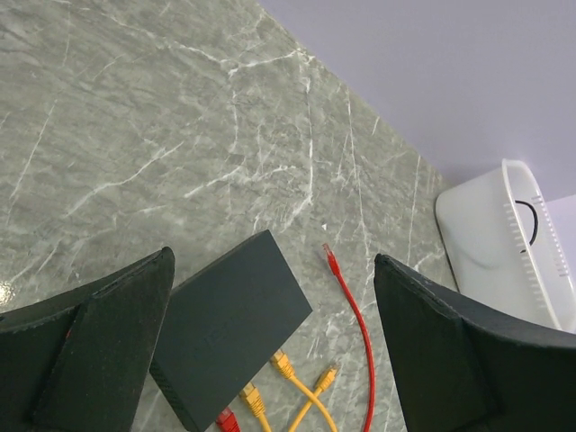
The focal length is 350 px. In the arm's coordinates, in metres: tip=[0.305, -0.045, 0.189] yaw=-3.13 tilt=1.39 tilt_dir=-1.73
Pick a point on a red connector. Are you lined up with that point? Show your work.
Red connector: at (227, 414)
Where the gripper would land if lowered straight down: (121, 313)
Offset right in the image ≈ 0.095 m
Offset up in the image ≈ -0.071 m
Image right, in the arm's axes = (cos(yaw), sin(yaw)) = (cos(-3.13), sin(-3.13)) = (-1.000, -0.012)
Image up, in the arm's axes = (-sin(yaw), cos(yaw)) = (0.012, -1.000)
Move = offset right × image right + offset up × image up = 0.095 × (-1.000, -0.012) + (-0.071) × (0.012, -1.000) = (-0.096, 0.070) m
Goal = tip + move = (0.305, -0.045) + (-0.096, 0.070) = (0.209, 0.025) m
Distance to move = √((-0.096)² + 0.070²) = 0.119 m
Lined up (within 0.02 m)? 0.119 ≥ 0.02, so no
